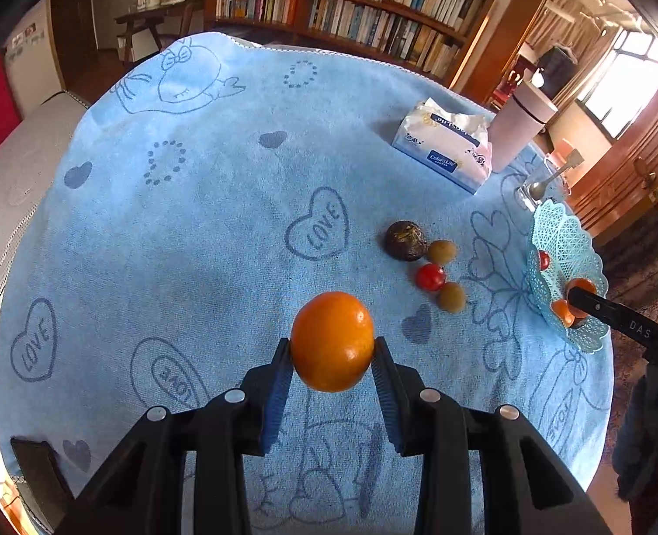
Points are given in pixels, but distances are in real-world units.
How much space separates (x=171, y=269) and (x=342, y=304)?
6.59 inches

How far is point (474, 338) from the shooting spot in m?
0.230

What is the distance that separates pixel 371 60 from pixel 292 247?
14.97 inches

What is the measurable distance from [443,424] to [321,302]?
0.224ft

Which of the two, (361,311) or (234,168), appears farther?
(234,168)

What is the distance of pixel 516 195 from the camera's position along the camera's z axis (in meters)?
0.337

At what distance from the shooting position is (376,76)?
1.172 ft

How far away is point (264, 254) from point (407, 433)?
187 millimetres

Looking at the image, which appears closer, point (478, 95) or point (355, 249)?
point (355, 249)

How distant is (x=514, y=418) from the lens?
58mm

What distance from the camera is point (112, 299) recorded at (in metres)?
0.174

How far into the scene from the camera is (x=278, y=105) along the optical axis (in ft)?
1.008

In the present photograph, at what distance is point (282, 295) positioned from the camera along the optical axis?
21.2 centimetres

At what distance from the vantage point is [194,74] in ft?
0.868

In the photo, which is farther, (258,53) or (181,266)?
(258,53)

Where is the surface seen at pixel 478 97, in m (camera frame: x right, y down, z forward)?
(0.729, -0.846, 0.979)

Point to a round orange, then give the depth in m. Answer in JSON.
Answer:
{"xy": [332, 341], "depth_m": 0.102}

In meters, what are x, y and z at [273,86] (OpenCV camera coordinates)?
(-0.081, -0.264, 0.323)
